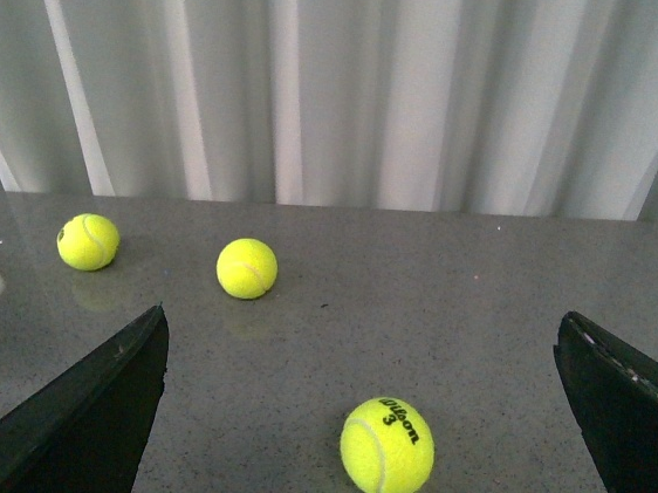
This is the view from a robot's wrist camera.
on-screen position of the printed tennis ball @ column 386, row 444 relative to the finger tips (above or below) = Below.
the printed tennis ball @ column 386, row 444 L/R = Right.
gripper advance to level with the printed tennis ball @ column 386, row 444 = 11.3 cm.
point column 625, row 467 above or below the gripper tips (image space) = Below.
